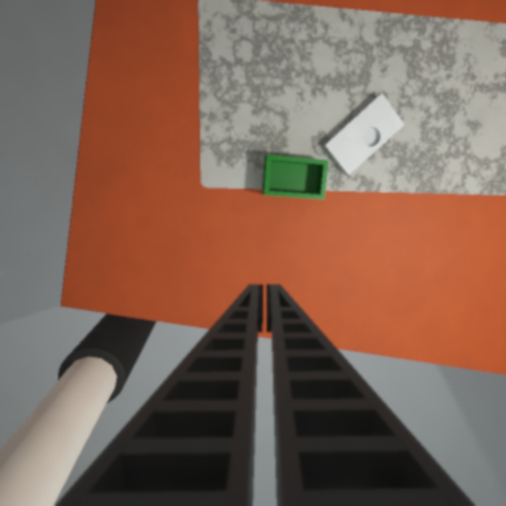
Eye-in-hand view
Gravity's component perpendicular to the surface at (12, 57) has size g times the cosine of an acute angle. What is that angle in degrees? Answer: 0
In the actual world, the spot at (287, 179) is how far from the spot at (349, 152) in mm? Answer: 91
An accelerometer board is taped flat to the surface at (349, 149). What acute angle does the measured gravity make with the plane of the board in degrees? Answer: 90
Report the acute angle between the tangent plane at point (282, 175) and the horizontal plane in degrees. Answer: 0
